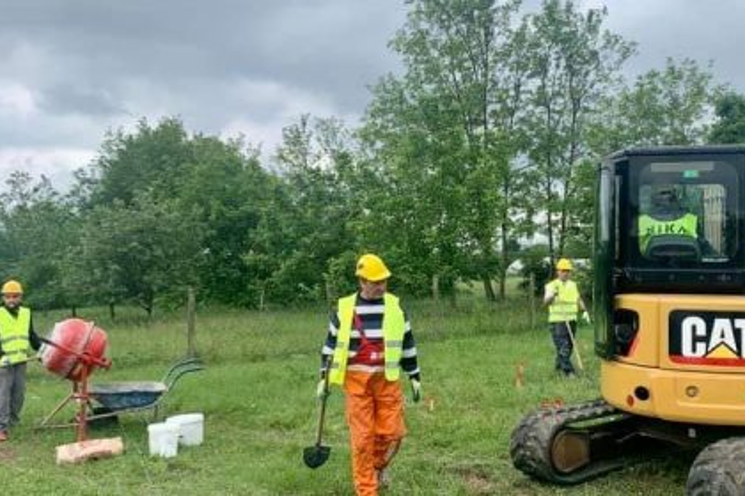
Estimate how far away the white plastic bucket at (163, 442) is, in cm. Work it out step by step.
Endpoints: (163, 421), (163, 458)
Physical size ≈ 33.0 cm
Size in the image = 458 − 421 = 37 px
Focal length ≈ 920 px
Distance = focal length × physical size / size in the image = 920 × 33.0 / 37 = 820.5 cm
